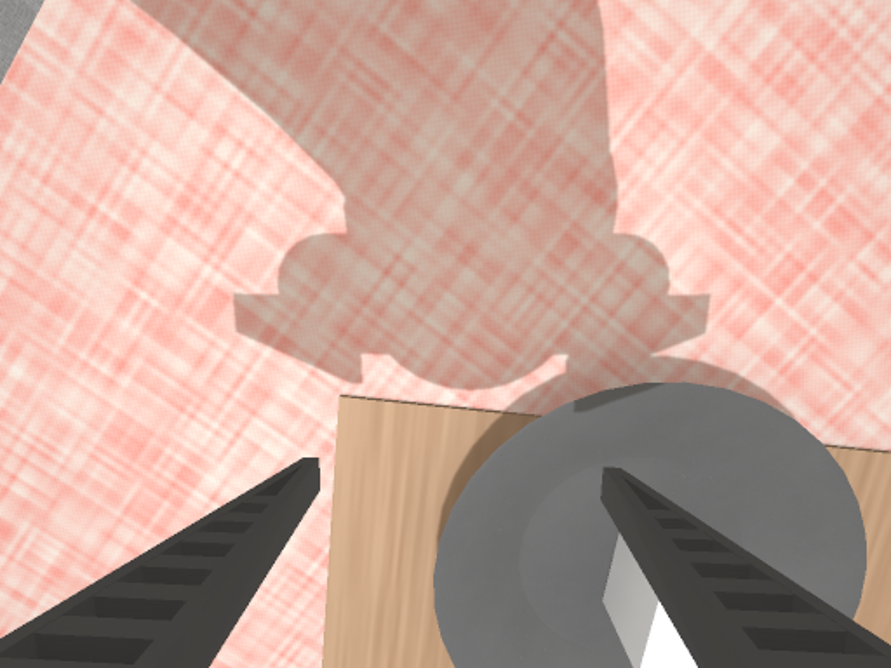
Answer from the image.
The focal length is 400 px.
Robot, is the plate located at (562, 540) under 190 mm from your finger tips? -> Yep
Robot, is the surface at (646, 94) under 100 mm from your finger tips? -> Nope
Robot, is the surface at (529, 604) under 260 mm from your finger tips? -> Yep
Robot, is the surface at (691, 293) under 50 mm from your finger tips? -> Nope
